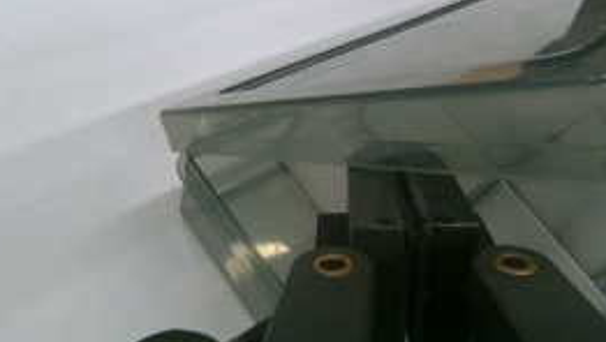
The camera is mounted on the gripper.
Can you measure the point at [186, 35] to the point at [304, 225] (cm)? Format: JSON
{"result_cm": 10.2}

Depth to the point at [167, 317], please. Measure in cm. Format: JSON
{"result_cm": 16.8}

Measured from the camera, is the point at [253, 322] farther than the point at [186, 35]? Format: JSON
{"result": false}

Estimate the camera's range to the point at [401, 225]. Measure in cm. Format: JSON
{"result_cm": 8.1}

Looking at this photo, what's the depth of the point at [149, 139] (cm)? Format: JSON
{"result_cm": 19.8}

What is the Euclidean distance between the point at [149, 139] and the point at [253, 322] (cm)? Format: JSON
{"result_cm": 8.1}

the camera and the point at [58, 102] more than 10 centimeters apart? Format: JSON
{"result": true}

